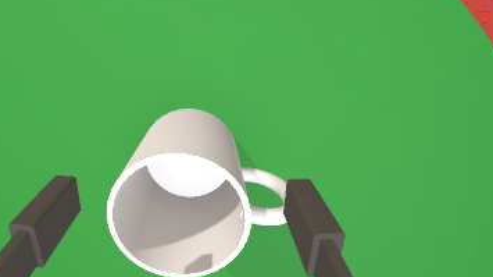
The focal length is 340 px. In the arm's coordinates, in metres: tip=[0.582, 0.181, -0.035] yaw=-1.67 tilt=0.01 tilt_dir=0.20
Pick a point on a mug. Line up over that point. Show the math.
Mug: pixel (186, 198)
Spot straight below the gripper: (186, 158)
Offset right in the picture ~ -0.007 m
Offset up in the picture ~ -0.069 m
Picture right, in the arm's axes = (cos(yaw), sin(yaw)) = (cos(-1.67), sin(-1.67)) = (-0.099, -0.995)
Picture up, in the arm's axes = (-sin(yaw), cos(yaw)) = (0.995, -0.099)
Move = offset right * picture right + offset up * picture up = -0.007 * (-0.099, -0.995) + (-0.069) * (0.995, -0.099) = (-0.068, 0.014) m
New position = tip + move = (0.582, 0.181) + (-0.068, 0.014) = (0.514, 0.195) m
Distance to move = sqrt((-0.068)**2 + 0.014**2) = 0.069 m
Already lined up (within 0.02 m)? 0.069 >= 0.02, so no
